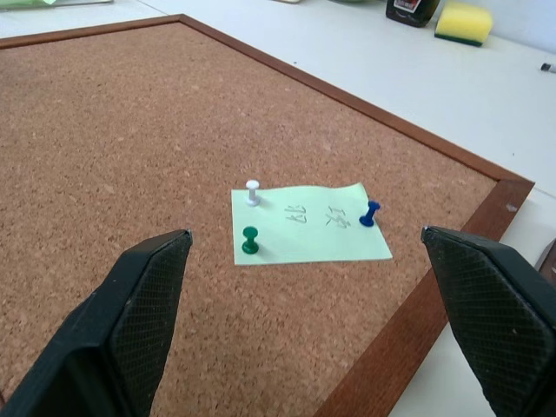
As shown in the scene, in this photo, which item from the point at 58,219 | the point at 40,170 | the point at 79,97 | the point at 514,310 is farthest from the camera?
the point at 79,97

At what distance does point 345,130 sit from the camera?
0.814 ft

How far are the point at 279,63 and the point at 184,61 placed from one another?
8.8 centimetres

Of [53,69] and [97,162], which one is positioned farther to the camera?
[53,69]

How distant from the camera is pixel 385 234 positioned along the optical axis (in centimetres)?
17.7

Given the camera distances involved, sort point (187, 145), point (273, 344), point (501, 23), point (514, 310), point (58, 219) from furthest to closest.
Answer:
point (501, 23), point (187, 145), point (58, 219), point (273, 344), point (514, 310)

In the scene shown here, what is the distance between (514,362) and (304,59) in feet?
1.189

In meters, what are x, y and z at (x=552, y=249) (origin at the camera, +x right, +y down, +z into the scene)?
(0.153, 0.022, 0.185)

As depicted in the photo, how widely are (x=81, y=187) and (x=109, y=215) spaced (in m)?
0.028

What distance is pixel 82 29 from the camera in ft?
1.088

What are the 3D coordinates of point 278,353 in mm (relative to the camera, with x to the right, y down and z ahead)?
(2, 53, 126)

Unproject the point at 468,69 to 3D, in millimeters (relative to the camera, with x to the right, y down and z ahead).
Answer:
(238, -171, 410)

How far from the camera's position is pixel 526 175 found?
25.8cm

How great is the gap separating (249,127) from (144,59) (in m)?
0.137

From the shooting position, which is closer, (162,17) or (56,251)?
(56,251)

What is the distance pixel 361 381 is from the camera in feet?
0.399

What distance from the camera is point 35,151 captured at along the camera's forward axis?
19.3cm

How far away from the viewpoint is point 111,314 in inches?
2.40

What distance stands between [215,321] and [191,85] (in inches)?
8.03

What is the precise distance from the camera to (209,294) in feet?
0.461

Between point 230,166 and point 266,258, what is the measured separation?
0.070 metres

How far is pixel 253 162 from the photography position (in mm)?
208

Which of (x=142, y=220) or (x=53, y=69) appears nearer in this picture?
(x=142, y=220)
